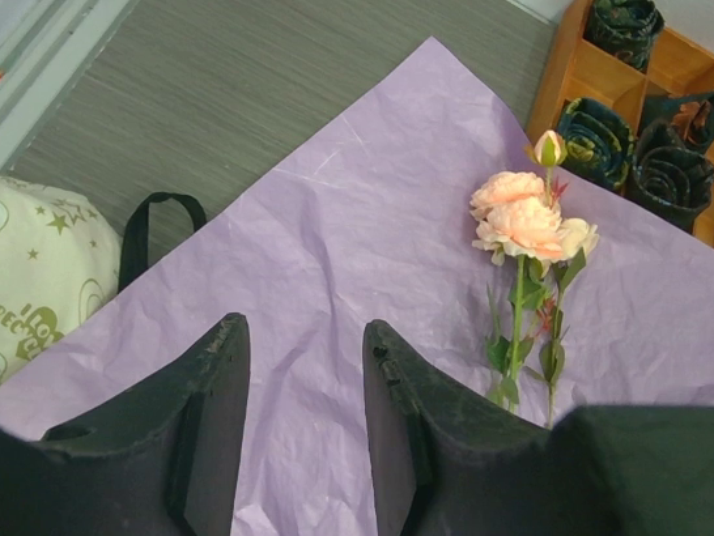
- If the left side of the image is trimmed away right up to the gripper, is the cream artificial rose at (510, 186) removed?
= no
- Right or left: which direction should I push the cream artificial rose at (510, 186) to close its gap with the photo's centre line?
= left
